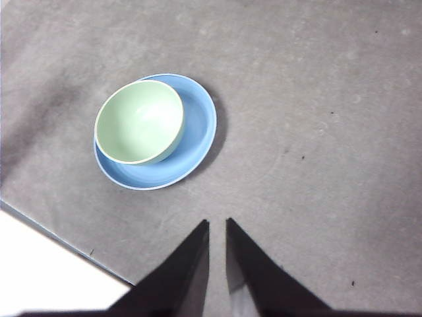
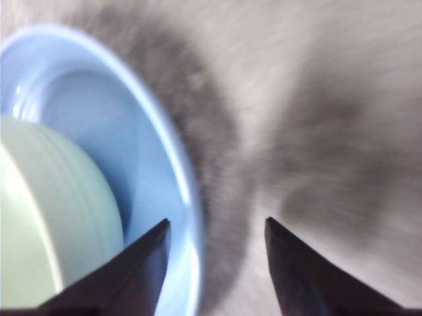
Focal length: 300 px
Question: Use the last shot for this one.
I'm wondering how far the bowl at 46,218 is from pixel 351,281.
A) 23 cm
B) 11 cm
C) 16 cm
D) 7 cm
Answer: B)

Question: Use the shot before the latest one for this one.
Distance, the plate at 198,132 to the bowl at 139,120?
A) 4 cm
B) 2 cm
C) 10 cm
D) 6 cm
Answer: C)

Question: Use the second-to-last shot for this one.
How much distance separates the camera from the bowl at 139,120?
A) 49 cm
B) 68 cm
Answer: A)

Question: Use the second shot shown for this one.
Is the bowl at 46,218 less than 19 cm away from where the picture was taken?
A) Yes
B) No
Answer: A)

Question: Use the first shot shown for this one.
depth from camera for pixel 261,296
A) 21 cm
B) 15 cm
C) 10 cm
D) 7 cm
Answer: D)

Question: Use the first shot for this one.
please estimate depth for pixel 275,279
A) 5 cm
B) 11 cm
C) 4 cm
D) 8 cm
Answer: D)

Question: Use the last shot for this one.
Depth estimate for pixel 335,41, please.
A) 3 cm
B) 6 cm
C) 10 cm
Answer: C)

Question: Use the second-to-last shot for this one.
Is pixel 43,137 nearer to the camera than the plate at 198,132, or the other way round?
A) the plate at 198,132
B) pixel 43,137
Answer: A)

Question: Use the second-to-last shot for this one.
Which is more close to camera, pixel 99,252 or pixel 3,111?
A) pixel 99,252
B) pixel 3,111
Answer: A)

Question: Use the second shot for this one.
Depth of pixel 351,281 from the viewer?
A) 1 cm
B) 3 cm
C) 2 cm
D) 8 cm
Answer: D)

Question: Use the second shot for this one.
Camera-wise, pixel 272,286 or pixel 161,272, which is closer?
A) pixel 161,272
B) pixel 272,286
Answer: A)

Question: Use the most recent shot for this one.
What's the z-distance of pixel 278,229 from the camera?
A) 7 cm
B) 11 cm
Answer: B)

